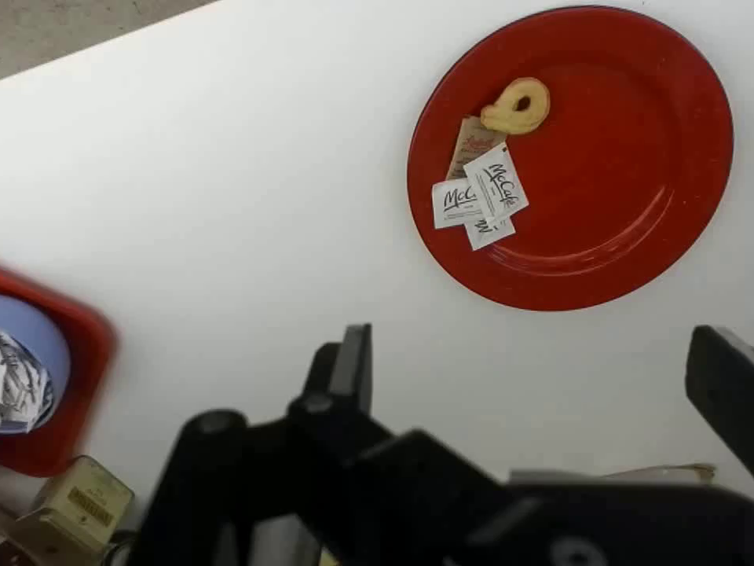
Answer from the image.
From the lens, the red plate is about 48 centimeters away.
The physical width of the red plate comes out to 26 centimeters.
